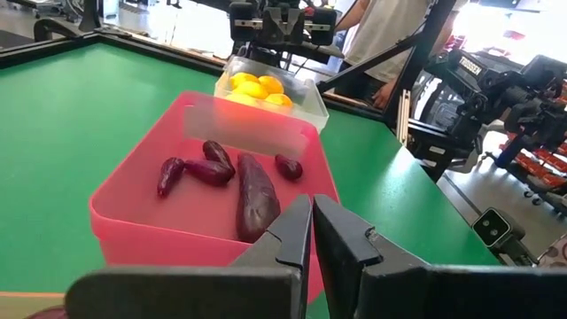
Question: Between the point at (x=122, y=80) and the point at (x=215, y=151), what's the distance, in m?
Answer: around 0.285m

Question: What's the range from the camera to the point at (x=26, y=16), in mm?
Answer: around 3397mm

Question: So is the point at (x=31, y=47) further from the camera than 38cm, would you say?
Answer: yes

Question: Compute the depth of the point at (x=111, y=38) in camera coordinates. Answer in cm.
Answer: around 65.3cm

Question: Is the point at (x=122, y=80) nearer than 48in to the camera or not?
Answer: yes

